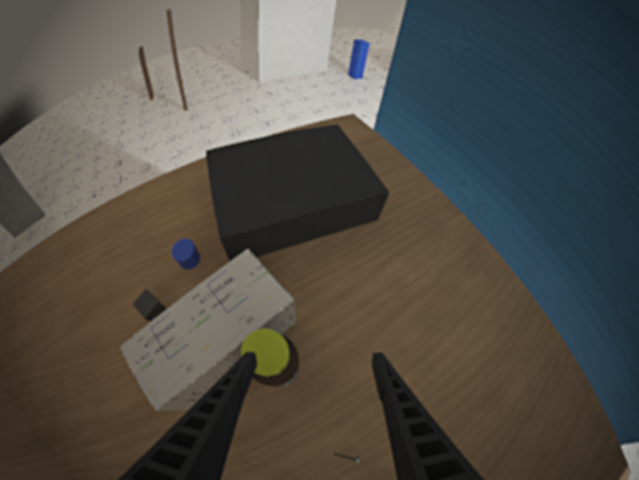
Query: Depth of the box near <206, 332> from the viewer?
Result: 20.4 cm
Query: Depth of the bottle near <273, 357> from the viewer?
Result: 15.0 cm
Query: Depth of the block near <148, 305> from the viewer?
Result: 26.0 cm
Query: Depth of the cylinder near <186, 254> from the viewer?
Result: 30.1 cm
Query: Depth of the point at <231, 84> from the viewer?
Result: 221.9 cm
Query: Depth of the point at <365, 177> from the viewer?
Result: 34.4 cm
